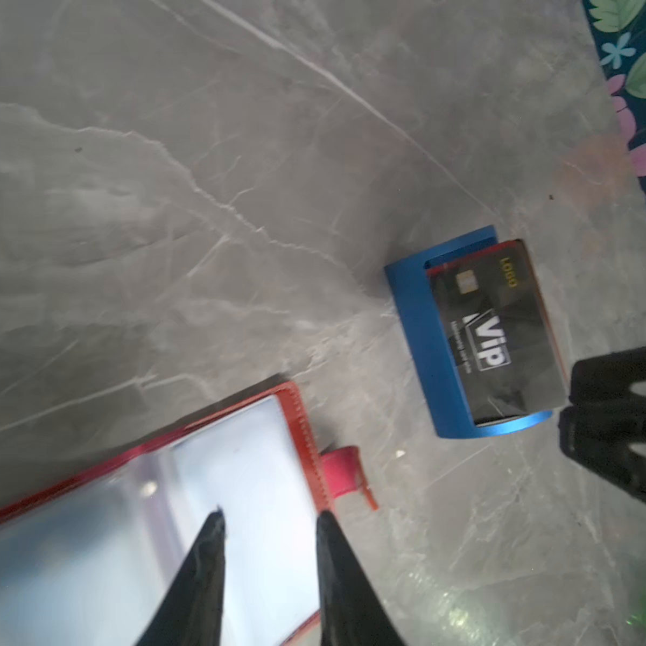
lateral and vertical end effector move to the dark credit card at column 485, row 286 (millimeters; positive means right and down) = [112, -15]
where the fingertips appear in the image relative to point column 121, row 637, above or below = above
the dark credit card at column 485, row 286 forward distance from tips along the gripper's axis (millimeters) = 123
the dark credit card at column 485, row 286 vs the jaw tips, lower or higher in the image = higher
